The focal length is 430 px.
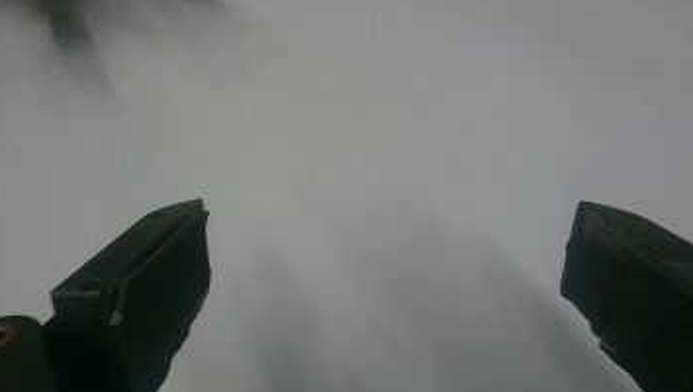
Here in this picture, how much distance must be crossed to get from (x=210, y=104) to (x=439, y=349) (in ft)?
0.563

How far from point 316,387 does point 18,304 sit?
0.116 m

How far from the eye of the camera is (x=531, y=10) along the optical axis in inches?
11.86

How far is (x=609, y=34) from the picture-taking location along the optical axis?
28.0cm

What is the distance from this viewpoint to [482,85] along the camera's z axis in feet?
0.799

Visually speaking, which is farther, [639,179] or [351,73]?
[351,73]

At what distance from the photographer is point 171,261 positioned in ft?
0.243

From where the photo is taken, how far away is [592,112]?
0.228m

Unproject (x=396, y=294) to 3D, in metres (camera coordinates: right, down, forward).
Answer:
(0.019, 0.037, 0.159)

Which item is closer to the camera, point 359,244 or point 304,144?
point 359,244

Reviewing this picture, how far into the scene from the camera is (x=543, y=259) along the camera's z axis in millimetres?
169

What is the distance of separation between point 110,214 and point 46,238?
2.6 centimetres

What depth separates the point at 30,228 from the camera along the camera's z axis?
0.178 meters

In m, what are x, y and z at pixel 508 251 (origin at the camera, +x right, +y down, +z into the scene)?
(0.065, 0.023, 0.171)

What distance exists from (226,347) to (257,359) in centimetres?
1.2

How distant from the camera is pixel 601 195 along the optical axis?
191mm

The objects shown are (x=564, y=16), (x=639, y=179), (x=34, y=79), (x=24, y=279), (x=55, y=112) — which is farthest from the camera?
(x=564, y=16)

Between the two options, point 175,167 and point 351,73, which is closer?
point 175,167

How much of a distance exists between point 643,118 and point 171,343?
249mm

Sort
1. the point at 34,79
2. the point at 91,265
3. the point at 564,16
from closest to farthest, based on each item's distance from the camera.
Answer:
the point at 91,265, the point at 34,79, the point at 564,16

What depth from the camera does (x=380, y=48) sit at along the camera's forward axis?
26.9 cm

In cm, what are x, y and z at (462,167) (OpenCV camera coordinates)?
(5.5, -1.3, 20.2)

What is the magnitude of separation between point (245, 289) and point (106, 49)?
0.664 feet
